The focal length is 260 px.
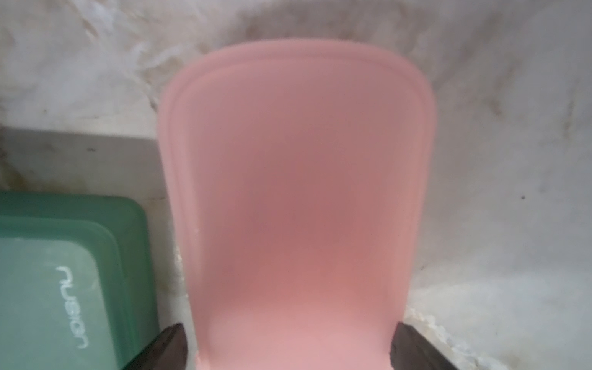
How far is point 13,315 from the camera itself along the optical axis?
0.230 ft

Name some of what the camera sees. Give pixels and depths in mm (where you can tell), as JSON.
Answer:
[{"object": "pink pencil case", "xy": [294, 183]}, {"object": "green pencil case", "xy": [28, 282], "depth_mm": 67}]

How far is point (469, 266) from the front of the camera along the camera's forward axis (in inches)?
4.34

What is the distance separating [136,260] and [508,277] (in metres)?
0.151

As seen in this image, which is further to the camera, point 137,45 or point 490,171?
point 490,171

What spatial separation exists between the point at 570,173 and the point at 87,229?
16.5 cm

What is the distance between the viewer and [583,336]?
13.1cm

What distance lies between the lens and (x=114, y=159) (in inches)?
3.28

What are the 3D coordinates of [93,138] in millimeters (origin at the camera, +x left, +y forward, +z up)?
(64, 81, 14)

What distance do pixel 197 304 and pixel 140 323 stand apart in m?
0.020

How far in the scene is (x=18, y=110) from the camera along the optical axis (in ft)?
0.250

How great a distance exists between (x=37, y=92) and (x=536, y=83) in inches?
6.13

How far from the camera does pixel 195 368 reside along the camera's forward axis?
11.7 cm

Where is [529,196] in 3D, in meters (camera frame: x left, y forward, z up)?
(-0.090, 0.101, -0.004)

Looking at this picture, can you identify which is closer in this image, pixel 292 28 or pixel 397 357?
pixel 292 28

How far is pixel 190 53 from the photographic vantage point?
75mm

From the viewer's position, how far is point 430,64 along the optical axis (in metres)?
0.082
